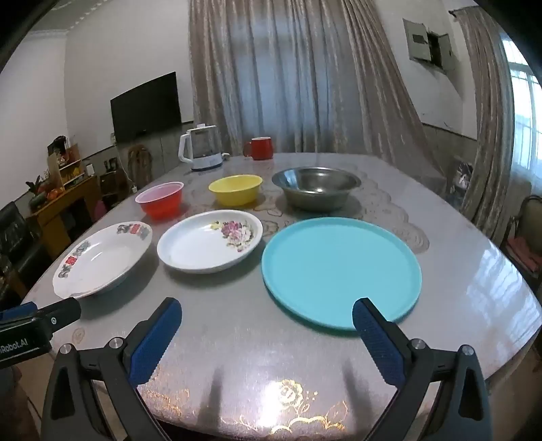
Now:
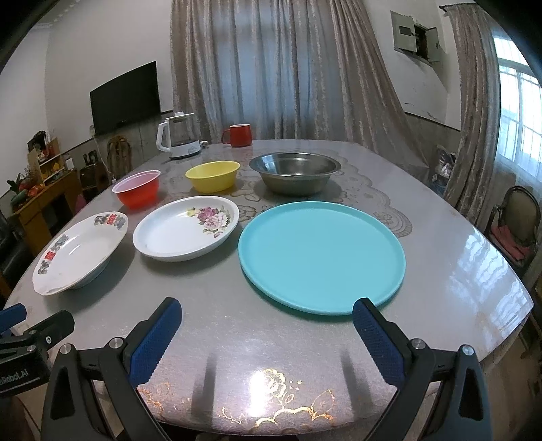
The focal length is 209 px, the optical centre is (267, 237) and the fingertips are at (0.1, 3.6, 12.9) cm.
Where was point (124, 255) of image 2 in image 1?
[147, 265]
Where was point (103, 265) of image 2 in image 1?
[126, 274]
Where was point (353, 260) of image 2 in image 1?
[371, 276]
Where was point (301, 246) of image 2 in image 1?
[321, 262]
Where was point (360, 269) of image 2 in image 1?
[378, 285]
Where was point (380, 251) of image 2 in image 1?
[397, 267]
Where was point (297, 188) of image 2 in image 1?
[318, 204]
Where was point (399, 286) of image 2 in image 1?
[415, 302]
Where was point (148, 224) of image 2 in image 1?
[172, 235]
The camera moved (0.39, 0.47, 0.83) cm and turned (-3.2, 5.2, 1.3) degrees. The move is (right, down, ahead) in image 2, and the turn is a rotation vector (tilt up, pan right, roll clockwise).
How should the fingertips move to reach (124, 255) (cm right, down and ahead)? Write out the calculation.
Same point in image 1: (147, 265)
Lens distortion: too large to triangulate
Estimated depth ≈ 25.4 cm
Right of the camera ≈ -21.1 cm
Down from the camera ≈ 2.7 cm
Offset = (right, down, depth) − fingertips = (-21.1, 2.7, 25.4) − (0.1, 3.6, 12.9) = (-21.2, -0.9, 12.5) cm
Between the fingers? no
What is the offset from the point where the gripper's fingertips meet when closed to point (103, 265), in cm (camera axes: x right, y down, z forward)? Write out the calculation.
Same point in image 1: (126, 274)
Lens distortion: too large to triangulate
Estimated depth ≈ 20.5 cm
Right of the camera ≈ -21.0 cm
Down from the camera ≈ 3.7 cm
Offset = (right, down, depth) − fingertips = (-21.0, 3.7, 20.5) − (0.1, 3.6, 12.9) = (-21.1, 0.1, 7.6) cm
Between the fingers? no
